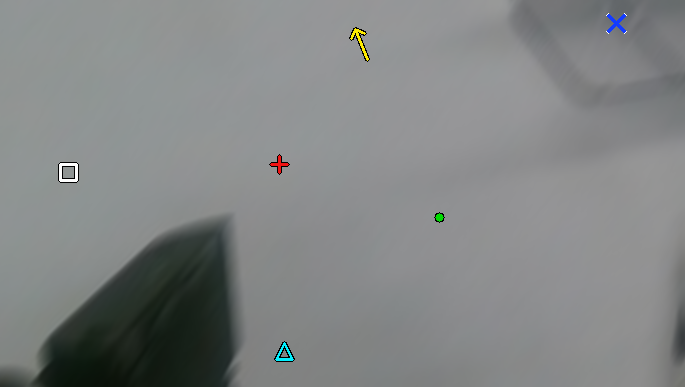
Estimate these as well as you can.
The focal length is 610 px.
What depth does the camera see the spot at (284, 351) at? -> 14.7 cm
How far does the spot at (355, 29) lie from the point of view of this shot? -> 23.0 cm
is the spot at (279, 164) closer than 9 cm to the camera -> No
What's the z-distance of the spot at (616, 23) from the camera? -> 19.1 cm
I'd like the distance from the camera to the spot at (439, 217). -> 17.4 cm
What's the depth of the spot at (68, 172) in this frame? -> 18.2 cm
